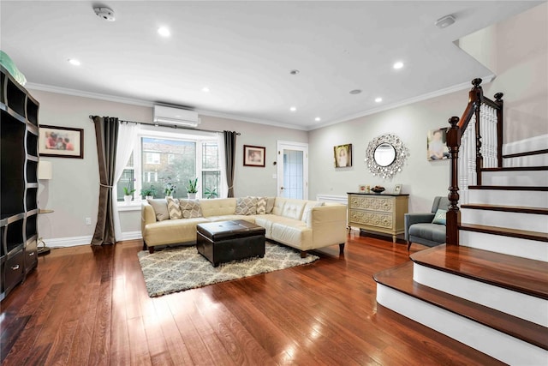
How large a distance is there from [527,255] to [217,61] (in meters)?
3.64

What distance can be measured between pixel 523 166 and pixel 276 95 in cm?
355

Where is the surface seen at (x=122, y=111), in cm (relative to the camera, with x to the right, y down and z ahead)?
(-285, -134, 457)

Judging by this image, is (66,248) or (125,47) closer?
(125,47)

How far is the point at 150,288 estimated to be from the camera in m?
2.46

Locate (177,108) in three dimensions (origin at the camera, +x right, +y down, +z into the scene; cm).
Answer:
(-195, -150, 489)

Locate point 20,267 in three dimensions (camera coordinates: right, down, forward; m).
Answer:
(-2.69, 0.89, 2.58)

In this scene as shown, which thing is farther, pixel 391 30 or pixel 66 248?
pixel 66 248

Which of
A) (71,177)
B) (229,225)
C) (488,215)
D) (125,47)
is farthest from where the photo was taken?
(71,177)

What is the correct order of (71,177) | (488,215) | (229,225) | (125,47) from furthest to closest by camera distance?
(71,177) → (229,225) → (125,47) → (488,215)

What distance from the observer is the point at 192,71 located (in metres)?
3.38

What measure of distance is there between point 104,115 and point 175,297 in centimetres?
379

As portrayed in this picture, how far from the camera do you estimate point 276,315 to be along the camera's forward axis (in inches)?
78.3

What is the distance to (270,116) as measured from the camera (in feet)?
19.0

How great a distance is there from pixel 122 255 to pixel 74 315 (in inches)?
68.1

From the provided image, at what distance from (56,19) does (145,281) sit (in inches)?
108

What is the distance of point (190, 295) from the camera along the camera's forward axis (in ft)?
7.74

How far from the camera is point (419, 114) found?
4.41 metres

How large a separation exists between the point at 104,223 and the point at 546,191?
5830 mm

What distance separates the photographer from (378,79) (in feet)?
12.0

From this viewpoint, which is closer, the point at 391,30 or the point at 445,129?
the point at 391,30

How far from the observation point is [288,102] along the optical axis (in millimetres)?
4754

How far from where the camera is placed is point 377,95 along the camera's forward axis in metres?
4.35
